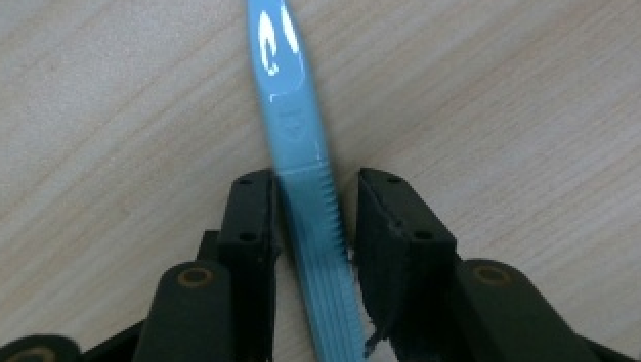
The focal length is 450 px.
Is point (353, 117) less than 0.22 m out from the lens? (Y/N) Y.
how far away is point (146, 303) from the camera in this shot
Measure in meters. Around 0.112 m.
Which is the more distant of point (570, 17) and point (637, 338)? Point (637, 338).
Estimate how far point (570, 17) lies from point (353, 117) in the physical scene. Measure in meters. Around 0.054 m.
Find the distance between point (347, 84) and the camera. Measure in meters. Around 0.104 m.
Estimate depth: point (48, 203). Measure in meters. Around 0.104 m.
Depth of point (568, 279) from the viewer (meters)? Around 0.121 m.
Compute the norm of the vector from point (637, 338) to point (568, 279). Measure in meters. Around 0.027 m.
